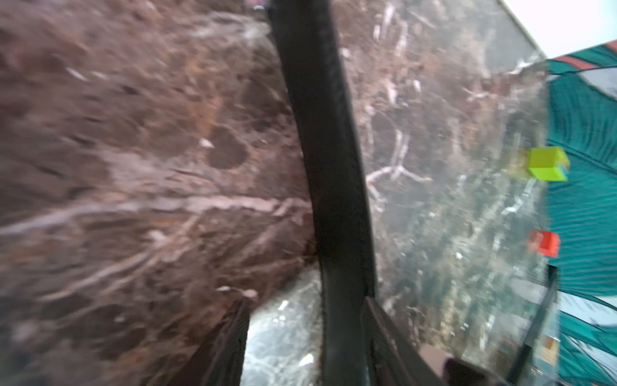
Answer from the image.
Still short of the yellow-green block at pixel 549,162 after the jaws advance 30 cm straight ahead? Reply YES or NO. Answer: NO
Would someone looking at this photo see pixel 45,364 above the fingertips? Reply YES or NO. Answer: NO
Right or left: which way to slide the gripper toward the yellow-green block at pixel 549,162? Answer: right
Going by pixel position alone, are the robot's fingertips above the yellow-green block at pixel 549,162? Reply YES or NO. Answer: NO
